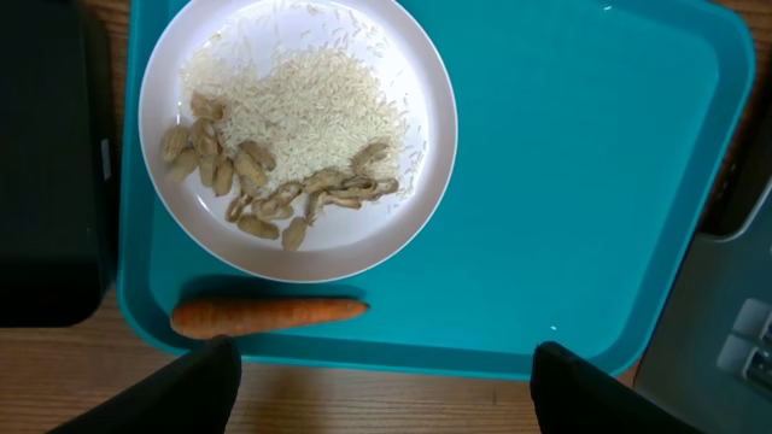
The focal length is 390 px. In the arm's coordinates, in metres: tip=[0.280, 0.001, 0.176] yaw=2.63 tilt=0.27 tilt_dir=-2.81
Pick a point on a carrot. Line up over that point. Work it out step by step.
Carrot: pixel (208, 317)
Going straight down, the gripper lands at: (338, 205)
Offset right in the picture ≈ -0.085 m
Offset up in the picture ≈ -0.069 m
Picture right, in the arm's axes = (cos(yaw), sin(yaw)) = (cos(2.63), sin(2.63)) = (-0.872, 0.490)
Picture up, in the arm's axes = (-sin(yaw), cos(yaw)) = (-0.490, -0.872)
Move = offset right * picture right + offset up * picture up = -0.085 * (-0.872, 0.490) + (-0.069) * (-0.490, -0.872) = (0.108, 0.019) m
Target = tip + move = (0.280, 0.001) + (0.108, 0.019) = (0.388, 0.020) m
Length of the move = sqrt(0.108^2 + 0.019^2) = 0.110 m
Lined up before the move (within 0.02 m)? 0.110 >= 0.02, so no
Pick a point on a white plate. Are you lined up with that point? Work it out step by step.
White plate: pixel (355, 239)
Going straight down, the gripper lands at: (338, 205)
Offset right in the picture ≈ 0.012 m
Offset up in the picture ≈ -0.025 m
Picture right, in the arm's axes = (cos(yaw), sin(yaw)) = (cos(2.63), sin(2.63)) = (-0.872, 0.490)
Picture up, in the arm's axes = (-sin(yaw), cos(yaw)) = (-0.490, -0.872)
Move = offset right * picture right + offset up * picture up = 0.012 * (-0.872, 0.490) + (-0.025) * (-0.490, -0.872) = (0.002, 0.028) m
Target = tip + move = (0.280, 0.001) + (0.002, 0.028) = (0.282, 0.029) m
Length of the move = sqrt(0.002^2 + 0.028^2) = 0.028 m
Lined up (within 0.02 m)? 0.028 >= 0.02, so no
